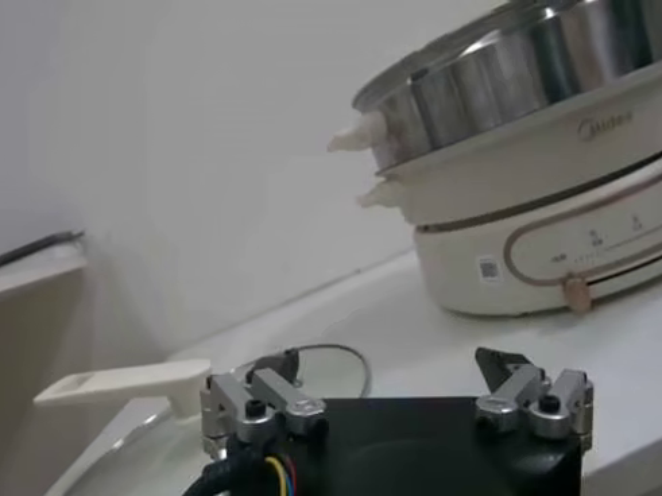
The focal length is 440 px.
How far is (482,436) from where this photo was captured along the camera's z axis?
0.143 m

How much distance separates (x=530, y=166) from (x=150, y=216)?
0.631m

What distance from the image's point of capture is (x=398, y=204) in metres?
0.408

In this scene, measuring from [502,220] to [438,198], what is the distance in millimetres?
57

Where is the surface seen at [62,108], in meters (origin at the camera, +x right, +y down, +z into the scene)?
(-0.418, -0.218, 0.724)

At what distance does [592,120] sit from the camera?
0.933 feet

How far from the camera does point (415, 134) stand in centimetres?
35.0

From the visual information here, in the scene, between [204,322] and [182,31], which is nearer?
[182,31]

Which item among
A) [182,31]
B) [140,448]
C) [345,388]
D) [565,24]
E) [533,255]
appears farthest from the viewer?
[182,31]

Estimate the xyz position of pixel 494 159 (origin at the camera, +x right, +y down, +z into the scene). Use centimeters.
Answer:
(11.9, -6.4, 31.4)

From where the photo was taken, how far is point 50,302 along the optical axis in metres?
0.769

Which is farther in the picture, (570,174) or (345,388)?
(345,388)

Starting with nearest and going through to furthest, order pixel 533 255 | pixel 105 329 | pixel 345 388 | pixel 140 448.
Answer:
1. pixel 533 255
2. pixel 345 388
3. pixel 140 448
4. pixel 105 329

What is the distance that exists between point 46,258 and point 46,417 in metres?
0.278

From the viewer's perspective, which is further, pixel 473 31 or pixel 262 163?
pixel 262 163

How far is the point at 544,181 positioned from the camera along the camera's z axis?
0.303m

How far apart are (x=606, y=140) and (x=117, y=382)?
1.382ft

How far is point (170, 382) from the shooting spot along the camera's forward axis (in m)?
0.370

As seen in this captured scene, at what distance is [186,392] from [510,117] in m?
0.332

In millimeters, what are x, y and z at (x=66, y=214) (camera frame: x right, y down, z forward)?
(-428, -54, 751)

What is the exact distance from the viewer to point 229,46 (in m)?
0.717

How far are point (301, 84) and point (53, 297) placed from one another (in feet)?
1.779

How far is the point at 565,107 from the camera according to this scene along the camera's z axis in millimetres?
281
